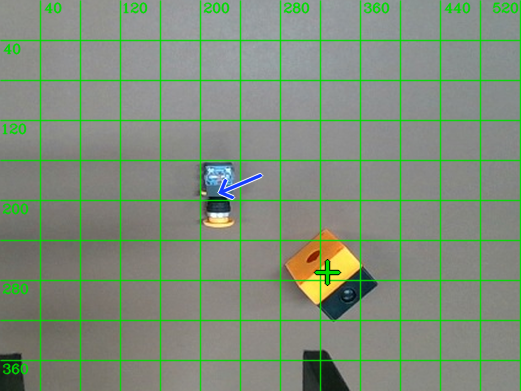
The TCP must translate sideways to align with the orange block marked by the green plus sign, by seventeen centimetres to the right.
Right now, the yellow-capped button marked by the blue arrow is forty-two centimetres from the gripper tips.
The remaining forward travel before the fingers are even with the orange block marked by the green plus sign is thirty-eight centimetres.
